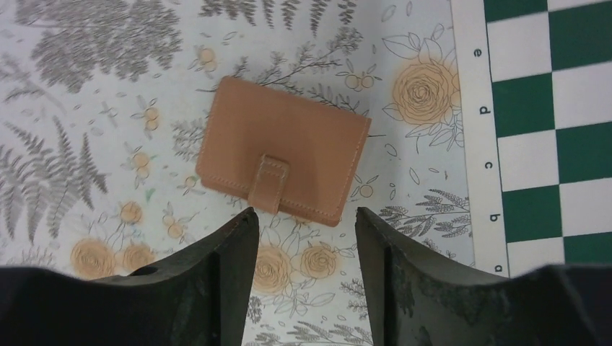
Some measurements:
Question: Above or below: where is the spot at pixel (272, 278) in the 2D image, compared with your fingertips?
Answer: Below.

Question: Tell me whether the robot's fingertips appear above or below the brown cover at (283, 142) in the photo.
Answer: Below.

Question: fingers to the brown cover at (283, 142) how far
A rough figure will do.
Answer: 70 mm.

